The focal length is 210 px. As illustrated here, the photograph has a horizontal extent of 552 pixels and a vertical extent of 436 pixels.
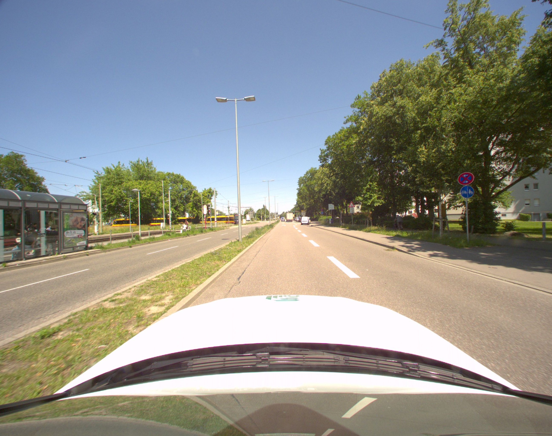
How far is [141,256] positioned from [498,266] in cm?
1366

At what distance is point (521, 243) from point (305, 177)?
69156 mm

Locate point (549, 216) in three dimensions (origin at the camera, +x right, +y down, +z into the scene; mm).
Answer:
(44036, -5, 33719)

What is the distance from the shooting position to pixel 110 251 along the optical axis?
12255 millimetres

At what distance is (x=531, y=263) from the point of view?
6044mm

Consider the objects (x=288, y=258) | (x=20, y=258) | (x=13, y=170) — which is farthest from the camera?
(x=13, y=170)

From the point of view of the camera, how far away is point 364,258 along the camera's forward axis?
7705mm

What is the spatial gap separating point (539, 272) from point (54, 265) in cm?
1620

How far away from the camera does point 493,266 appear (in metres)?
6.08

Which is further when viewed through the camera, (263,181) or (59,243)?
(263,181)

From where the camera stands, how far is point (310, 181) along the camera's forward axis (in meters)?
72.2

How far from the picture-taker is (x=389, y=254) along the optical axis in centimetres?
859

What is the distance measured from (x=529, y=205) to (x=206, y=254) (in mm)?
54102

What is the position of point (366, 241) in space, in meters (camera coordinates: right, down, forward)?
(5.54, 1.57, 13.24)

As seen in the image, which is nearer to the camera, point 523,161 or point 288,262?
point 288,262

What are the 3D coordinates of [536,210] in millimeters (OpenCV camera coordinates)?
(44049, -1025, 35515)

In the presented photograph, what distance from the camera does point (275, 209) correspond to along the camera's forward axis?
222 feet

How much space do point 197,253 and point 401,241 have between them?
1097 cm

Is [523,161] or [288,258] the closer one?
[288,258]

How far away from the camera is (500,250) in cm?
812

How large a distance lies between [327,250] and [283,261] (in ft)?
11.0

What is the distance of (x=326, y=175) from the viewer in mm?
46197

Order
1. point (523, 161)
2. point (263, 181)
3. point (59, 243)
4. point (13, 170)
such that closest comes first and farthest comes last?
point (59, 243), point (523, 161), point (263, 181), point (13, 170)
